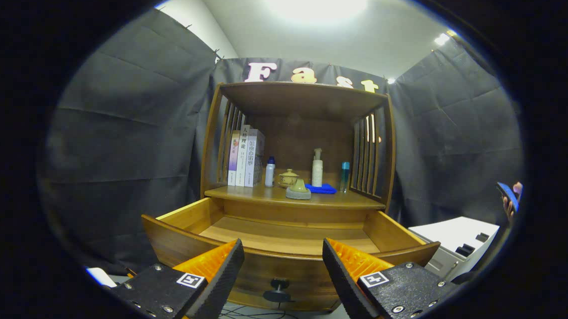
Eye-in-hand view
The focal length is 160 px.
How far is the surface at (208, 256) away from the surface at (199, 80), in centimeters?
143.6 cm

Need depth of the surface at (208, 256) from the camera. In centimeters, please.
9.6 cm

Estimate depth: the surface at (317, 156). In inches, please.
27.3 in

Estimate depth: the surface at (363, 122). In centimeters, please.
63.8 cm

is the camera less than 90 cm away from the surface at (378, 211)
Yes

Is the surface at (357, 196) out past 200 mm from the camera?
Yes

